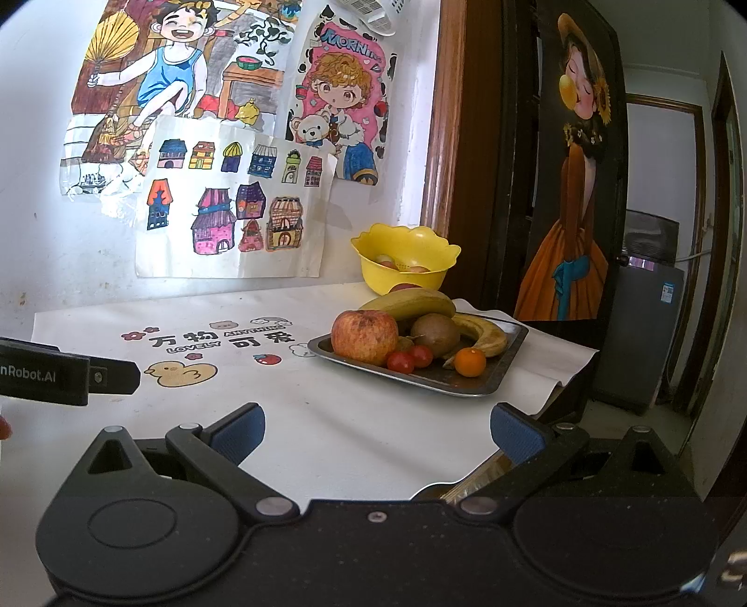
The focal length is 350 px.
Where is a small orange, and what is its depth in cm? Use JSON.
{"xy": [470, 362], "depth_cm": 34.3}
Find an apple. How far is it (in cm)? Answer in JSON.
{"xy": [364, 336], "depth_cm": 33.4}
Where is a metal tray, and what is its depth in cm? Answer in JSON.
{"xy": [514, 343], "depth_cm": 42.2}
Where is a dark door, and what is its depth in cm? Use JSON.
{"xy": [574, 187], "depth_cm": 100.1}
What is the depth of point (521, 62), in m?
0.770
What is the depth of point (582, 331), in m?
1.255
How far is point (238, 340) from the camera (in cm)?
39.0
